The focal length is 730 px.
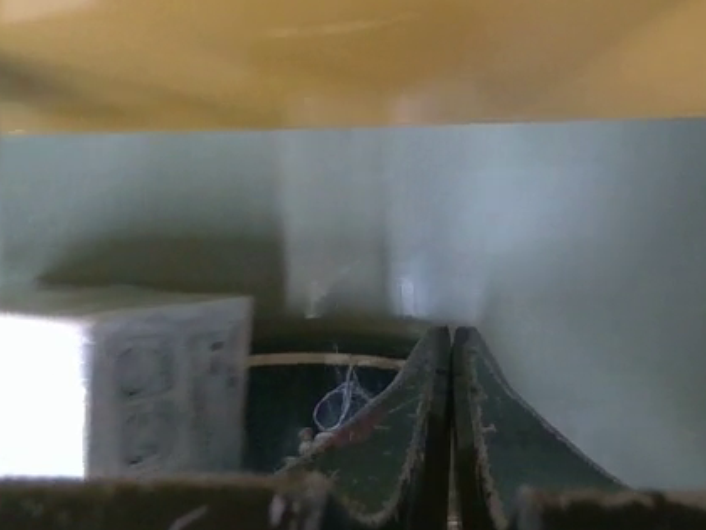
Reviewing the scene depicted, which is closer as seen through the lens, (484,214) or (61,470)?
(61,470)

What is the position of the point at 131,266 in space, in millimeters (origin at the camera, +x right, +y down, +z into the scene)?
(-59, 0, 209)

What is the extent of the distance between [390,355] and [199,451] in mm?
63

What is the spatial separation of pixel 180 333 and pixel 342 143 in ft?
0.25

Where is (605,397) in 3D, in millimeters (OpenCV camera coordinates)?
(67, 35, 186)

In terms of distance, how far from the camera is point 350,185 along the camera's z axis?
0.20 meters

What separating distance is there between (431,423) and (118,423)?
0.06 m

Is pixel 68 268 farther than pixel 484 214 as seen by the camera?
Yes

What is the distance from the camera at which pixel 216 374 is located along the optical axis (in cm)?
15.3

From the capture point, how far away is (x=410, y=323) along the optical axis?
195 mm

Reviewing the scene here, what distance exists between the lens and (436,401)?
10.5 cm

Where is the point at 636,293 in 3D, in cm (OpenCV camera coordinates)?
(7.5, 0.8, 18.3)

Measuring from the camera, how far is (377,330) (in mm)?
196

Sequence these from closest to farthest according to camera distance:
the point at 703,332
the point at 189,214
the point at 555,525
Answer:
the point at 555,525
the point at 703,332
the point at 189,214

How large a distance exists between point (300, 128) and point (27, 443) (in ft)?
0.34

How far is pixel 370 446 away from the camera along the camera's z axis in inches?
3.49

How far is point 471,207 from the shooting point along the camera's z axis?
7.52 inches

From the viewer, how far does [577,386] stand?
0.19 m

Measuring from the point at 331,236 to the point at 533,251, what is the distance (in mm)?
54

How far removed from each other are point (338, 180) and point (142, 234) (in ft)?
0.18

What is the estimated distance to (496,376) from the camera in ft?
0.37

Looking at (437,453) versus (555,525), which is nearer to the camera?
(555,525)

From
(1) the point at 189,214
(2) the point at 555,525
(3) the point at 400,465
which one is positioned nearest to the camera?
(2) the point at 555,525
